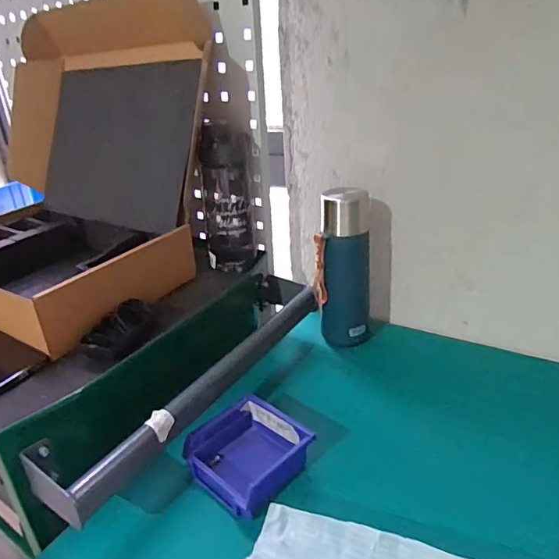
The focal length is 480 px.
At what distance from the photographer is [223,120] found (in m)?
0.69

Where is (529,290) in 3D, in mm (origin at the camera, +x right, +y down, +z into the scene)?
(323, 17, 678)

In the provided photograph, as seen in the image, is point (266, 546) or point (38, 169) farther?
point (38, 169)

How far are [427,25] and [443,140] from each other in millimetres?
137

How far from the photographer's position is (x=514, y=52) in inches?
22.83

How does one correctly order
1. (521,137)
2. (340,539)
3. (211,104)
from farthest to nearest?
(211,104) > (521,137) > (340,539)

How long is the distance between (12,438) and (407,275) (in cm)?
56.6

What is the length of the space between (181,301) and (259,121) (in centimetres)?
27.7

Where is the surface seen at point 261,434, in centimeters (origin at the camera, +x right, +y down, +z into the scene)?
(-2.6, 18.8, 57.6)

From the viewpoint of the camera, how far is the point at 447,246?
0.70 metres

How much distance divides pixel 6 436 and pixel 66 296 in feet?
0.54

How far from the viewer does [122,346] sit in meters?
0.53

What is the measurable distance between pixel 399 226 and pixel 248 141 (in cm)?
24.9

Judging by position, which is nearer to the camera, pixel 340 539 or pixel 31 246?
pixel 340 539

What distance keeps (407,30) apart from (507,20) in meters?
0.11

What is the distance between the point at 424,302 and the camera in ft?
2.45

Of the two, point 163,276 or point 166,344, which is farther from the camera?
point 163,276

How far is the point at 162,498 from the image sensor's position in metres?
0.49

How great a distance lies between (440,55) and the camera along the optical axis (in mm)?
607

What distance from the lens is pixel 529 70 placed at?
1.904 feet

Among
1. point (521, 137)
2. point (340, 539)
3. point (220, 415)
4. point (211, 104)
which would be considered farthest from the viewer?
point (211, 104)

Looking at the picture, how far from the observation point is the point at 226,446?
1.801 feet

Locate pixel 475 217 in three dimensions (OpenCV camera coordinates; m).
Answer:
(0.252, -0.080, 0.669)
